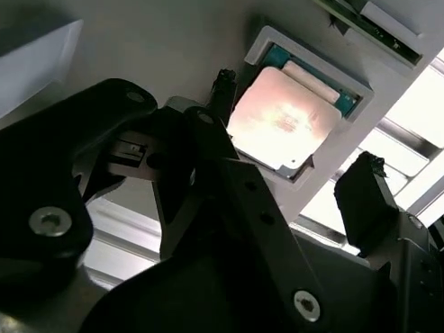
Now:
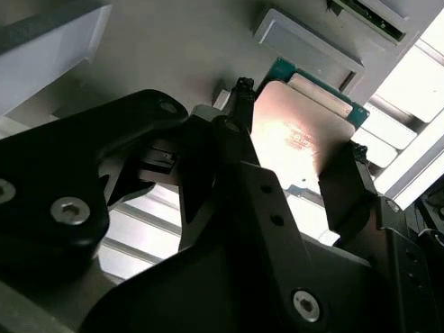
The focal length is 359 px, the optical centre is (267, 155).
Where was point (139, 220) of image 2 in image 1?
[123, 249]
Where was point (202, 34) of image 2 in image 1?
[187, 53]
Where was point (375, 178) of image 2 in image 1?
hidden
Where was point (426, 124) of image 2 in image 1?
[440, 150]
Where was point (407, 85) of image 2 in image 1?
[420, 108]
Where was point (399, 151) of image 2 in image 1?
[409, 178]
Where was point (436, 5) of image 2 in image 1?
out of view
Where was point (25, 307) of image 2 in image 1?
on the gripper
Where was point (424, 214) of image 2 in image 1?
hidden
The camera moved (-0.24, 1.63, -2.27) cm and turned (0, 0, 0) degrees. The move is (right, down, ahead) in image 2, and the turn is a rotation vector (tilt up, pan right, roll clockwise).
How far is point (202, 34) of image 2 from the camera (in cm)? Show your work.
Match in image 1: (187, 53)
Lens distortion: small
Without the rotation = (187, 53) rotated by (0, 0, 0) degrees = (187, 53)
Shift in y = 53 - 34 = 19 px
Pixels from centre = 53 - 155 = -102 px
Depth = (focal length * move down - pixels from centre * move ahead) / shift = (359 * 1.63 - (-102) * (-2.27)) / 19 = (585.17 - 231.54) / 19 = 353.63 / 19 = 18.6 cm
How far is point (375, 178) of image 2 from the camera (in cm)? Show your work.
Match in image 1: hidden, so can't triangulate
Estimated depth: about 24.3 cm
